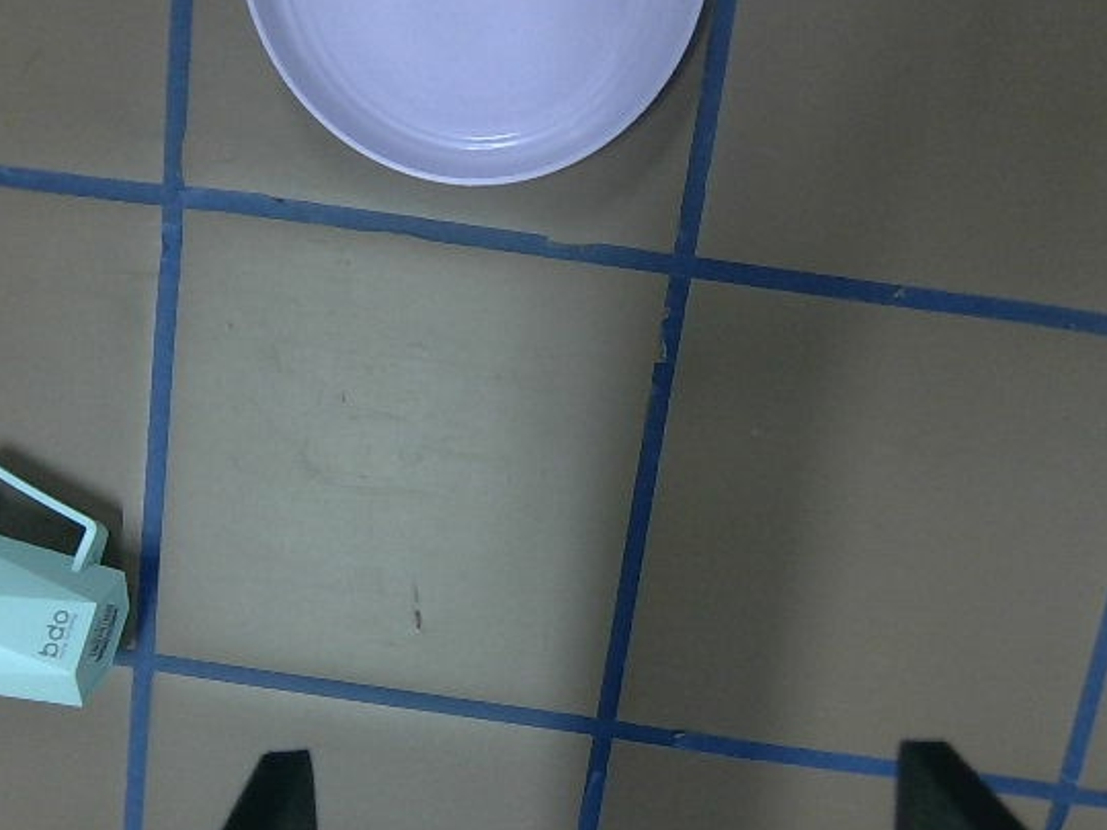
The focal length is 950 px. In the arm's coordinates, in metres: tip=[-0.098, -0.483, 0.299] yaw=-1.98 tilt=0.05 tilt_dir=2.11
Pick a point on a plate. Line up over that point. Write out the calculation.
Plate: pixel (464, 54)
Where the gripper would land: (572, 449)
Error right in the image ≈ -0.047 m
Error up in the image ≈ 0.182 m
Image right, in the arm's axes = (cos(yaw), sin(yaw)) = (cos(-1.98), sin(-1.98)) = (-0.398, -0.917)
Image up, in the arm's axes = (-sin(yaw), cos(yaw)) = (0.917, -0.398)
Move = error right * image right + error up * image up = -0.047 * (-0.398, -0.917) + 0.182 * (0.917, -0.398) = (0.186, -0.029) m
Goal = tip + move = (-0.098, -0.483) + (0.186, -0.029) = (0.088, -0.512) m
Length of the move = sqrt(0.186^2 + (-0.029)^2) = 0.188 m
Lined up to begin with (within 0.02 m)? 0.188 >= 0.02, so no
